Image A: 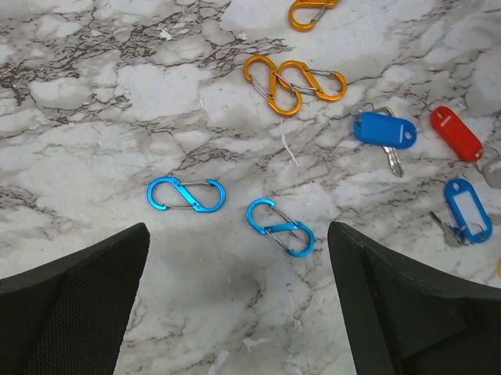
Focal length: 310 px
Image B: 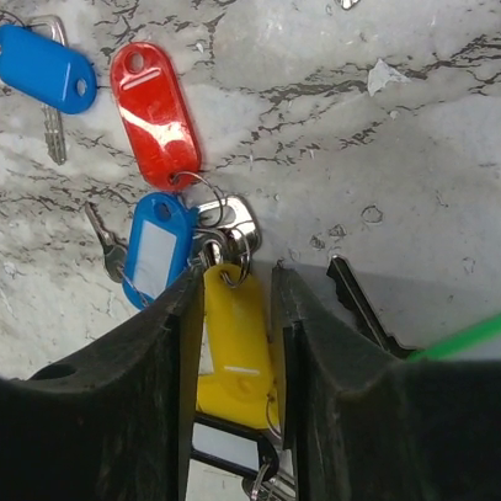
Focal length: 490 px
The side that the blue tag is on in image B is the left.
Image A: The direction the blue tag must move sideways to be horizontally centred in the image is left.
